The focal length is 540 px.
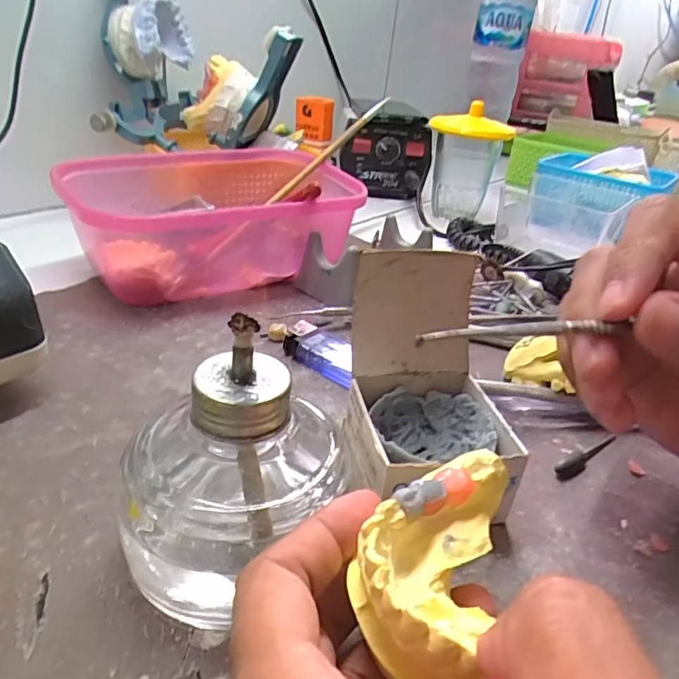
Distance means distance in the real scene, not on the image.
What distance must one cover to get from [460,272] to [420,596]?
0.134 m

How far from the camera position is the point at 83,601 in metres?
0.165

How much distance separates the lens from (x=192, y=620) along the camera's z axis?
16.1 cm

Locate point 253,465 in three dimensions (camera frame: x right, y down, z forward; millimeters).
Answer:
(-25, 36, 156)

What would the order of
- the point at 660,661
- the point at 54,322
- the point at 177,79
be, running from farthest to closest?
the point at 177,79, the point at 54,322, the point at 660,661

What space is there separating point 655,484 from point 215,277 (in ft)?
0.901

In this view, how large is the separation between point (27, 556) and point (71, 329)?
15.4 centimetres

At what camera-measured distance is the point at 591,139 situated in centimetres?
82.5

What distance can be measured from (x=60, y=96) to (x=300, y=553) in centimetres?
53.0

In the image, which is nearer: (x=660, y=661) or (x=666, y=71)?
(x=660, y=661)

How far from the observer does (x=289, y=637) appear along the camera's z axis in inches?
4.04

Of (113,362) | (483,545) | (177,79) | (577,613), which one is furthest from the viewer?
(177,79)

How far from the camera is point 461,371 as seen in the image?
23.5 cm

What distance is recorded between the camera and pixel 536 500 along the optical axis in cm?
22.2

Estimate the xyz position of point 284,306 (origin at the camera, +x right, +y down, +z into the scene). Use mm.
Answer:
(-36, -22, 358)

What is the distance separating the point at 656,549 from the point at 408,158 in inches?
19.47

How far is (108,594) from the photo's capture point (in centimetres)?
16.8

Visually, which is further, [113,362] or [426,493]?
[113,362]

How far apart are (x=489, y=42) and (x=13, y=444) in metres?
0.859

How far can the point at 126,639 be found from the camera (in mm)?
156

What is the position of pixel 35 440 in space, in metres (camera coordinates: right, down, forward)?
(-0.125, 0.042, 0.223)

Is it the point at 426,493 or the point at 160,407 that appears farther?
the point at 160,407

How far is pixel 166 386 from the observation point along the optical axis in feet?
0.870
